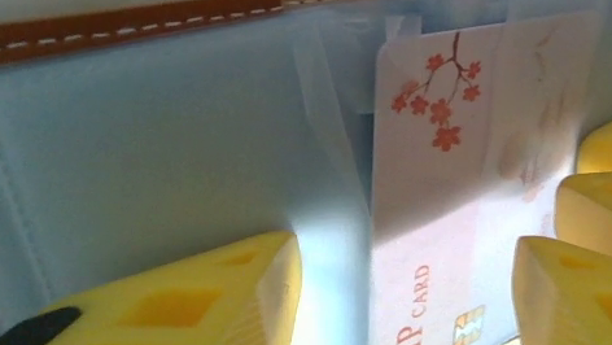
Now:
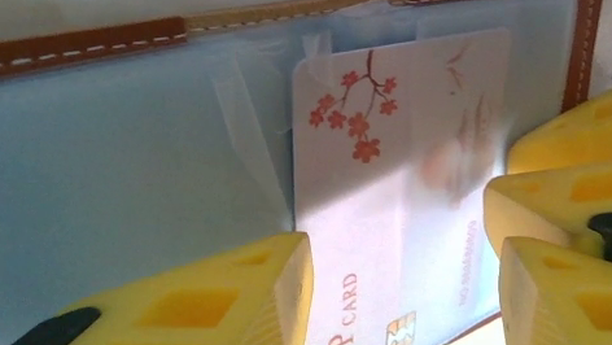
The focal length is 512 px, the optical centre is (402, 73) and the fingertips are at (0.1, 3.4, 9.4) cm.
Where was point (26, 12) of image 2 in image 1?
out of view
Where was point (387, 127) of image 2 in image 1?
[468, 114]
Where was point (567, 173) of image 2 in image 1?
out of view
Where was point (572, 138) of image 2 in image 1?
out of view
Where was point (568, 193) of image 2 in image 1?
out of view
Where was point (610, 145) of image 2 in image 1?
out of view
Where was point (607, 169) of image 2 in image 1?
out of view
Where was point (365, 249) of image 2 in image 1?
[439, 240]
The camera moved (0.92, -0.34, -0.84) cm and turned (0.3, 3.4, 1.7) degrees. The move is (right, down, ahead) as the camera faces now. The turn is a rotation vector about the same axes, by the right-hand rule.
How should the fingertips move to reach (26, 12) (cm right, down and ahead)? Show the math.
In image 1: out of view, so can't triangulate
Depth ~ 7.4 cm
Right of the camera = (x - centre x) * depth / focal length = (26 - 402) * 7.4 / 512 = -5.4 cm
Down from the camera = (y - centre y) * depth / focal length = (12 - 73) * 7.4 / 512 = -0.9 cm
From the fingertips = (right, down, depth) - fingertips = (-5.4, -0.9, 7.4) - (0.1, 3.4, 9.4) = (-5.5, -4.3, -2.0) cm
Between the fingers? no
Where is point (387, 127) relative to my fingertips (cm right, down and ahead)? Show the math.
In image 1: (468, 114)
Lens distortion: small
Corrected for the turn = (468, 114) rotated by (-0.3, -3.4, -1.7) degrees = (439, 115)
Shift in x = 439 - 387 = 52 px
Pixels from centre = 439 - 402 = 37 px
Depth = (focal length * move right - pixels from centre * move ahead) / shift = (512 * 0.92 - 37 * (-0.84)) / 52 = (471.04 - (-31.08)) / 52 = 502.12 / 52 = 9.7 cm
Right of the camera = (x - centre x) * depth / focal length = (387 - 402) * 9.7 / 512 = -0.3 cm
Down from the camera = (y - centre y) * depth / focal length = (127 - 73) * 9.7 / 512 = 1.0 cm
From the fingertips = (right, down, depth) - fingertips = (-0.3, 1.0, 9.7) - (0.1, 3.4, 9.4) = (-0.4, -2.4, 0.3) cm
Between the fingers? no
